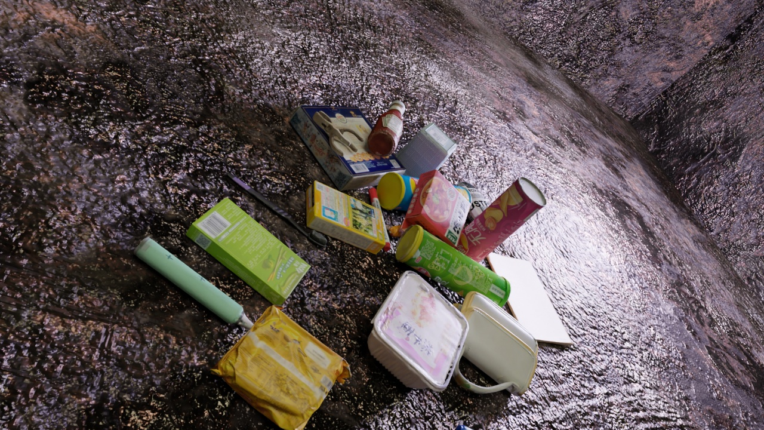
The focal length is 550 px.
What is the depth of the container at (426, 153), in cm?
116.6
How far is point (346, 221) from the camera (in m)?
0.904
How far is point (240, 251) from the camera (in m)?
0.733
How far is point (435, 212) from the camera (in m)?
0.995
